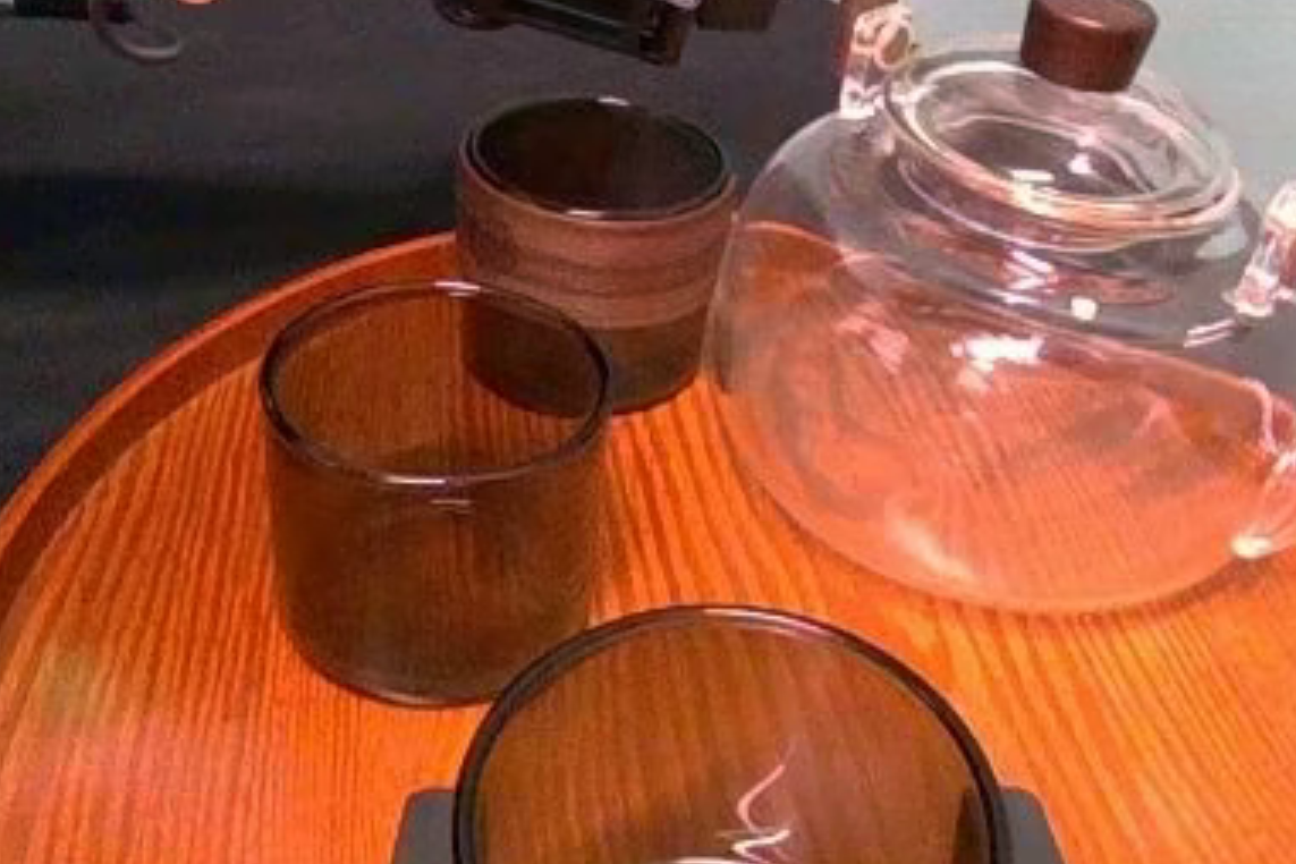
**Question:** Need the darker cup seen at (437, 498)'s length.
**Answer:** 0.086 m.

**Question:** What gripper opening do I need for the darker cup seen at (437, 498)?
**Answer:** 0.060 m.

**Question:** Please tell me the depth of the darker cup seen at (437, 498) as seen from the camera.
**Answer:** 0.229 m.

